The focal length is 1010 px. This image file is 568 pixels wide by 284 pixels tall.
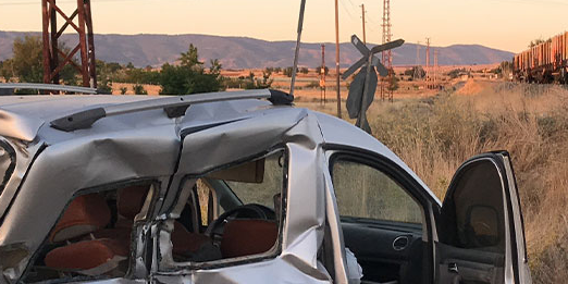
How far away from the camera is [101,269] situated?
175 inches

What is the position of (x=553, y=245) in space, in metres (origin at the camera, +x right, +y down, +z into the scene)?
(2.61, 1.00, 9.59)

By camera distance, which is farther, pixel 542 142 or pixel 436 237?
pixel 542 142

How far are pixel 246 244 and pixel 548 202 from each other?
324 inches

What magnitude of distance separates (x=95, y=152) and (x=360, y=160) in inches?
66.1

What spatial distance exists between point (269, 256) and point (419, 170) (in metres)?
11.5

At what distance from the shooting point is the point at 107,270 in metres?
4.40

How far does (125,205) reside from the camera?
17.3ft

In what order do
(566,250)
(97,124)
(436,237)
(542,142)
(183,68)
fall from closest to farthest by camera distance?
(97,124) → (436,237) → (566,250) → (542,142) → (183,68)

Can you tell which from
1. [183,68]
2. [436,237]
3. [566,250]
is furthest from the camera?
[183,68]

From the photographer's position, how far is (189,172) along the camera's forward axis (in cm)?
449

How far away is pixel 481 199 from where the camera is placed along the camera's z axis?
5.47 m

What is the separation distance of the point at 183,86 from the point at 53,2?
25.1m

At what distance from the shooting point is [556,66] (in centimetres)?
4209

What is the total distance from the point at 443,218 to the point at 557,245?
13.7ft

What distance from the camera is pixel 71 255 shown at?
4.79 m

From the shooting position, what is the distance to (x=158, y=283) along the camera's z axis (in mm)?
4395

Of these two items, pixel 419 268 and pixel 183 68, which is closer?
pixel 419 268

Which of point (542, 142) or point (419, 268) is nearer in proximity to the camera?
point (419, 268)

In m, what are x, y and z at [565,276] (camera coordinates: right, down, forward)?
(2.14, 1.02, 7.50)

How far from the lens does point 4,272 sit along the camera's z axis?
395 cm

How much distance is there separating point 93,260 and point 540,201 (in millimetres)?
9384

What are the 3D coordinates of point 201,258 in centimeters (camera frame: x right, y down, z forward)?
(-40, 57, 500)
